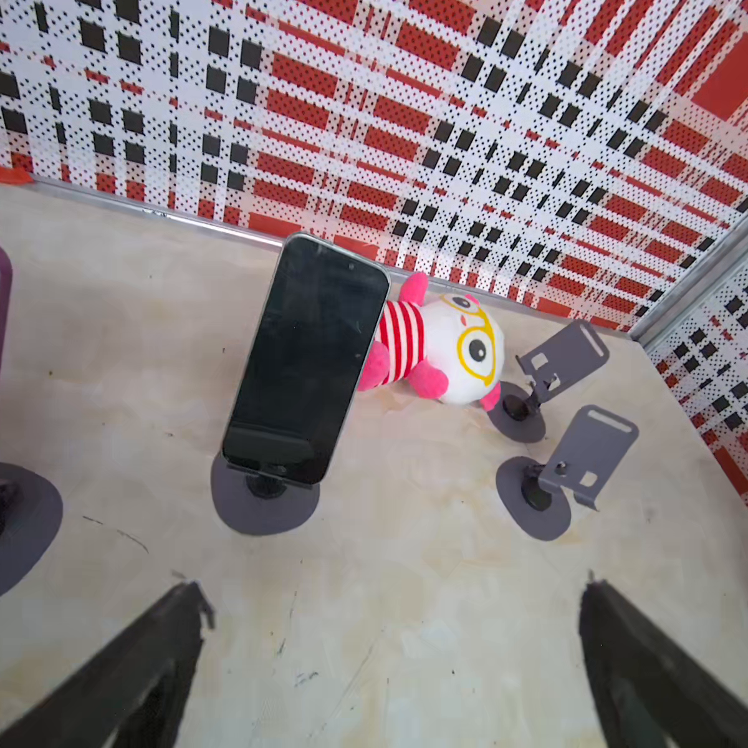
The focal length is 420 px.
1. Would the camera flash's light be weaker by the time it reached the phone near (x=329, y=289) than at the plush toy?
A) no
B) yes
A
2. If the phone were put where the plush toy is and the plush toy where the phone is, would the plush toy be moving away from the camera?
A) no
B) yes
A
